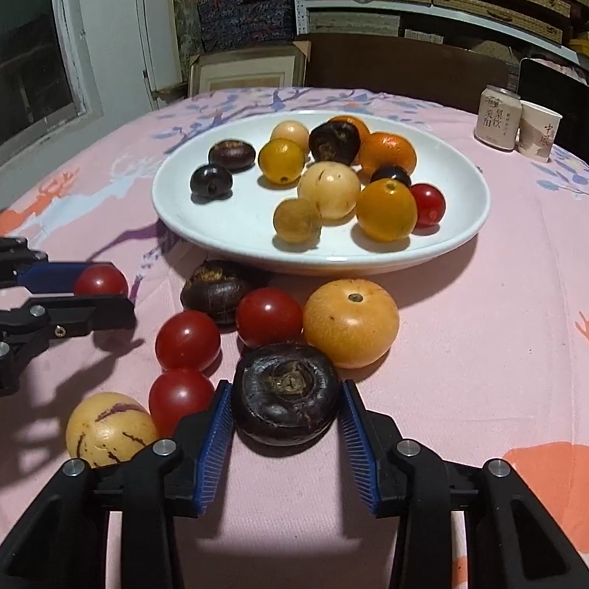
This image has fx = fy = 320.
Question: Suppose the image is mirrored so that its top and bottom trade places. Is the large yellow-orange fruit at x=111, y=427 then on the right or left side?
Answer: left

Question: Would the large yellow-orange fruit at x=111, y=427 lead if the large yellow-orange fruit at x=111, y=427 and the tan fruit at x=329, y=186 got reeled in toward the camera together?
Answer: yes

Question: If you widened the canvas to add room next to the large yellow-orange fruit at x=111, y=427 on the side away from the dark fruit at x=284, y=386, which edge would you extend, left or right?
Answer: left

